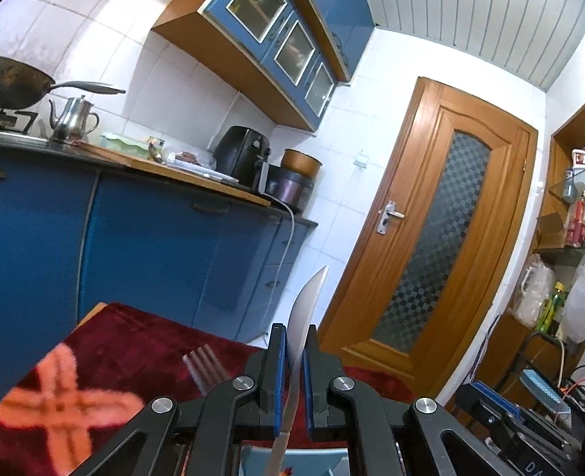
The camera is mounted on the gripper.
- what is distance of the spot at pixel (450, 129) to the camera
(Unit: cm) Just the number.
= 119.5
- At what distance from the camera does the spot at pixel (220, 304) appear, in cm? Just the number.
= 99.2
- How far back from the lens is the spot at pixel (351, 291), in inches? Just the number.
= 52.9
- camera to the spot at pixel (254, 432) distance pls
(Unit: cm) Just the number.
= 6.0
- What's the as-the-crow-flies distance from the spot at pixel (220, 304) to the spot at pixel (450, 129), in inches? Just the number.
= 58.1
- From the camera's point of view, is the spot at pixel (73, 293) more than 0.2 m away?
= Yes.
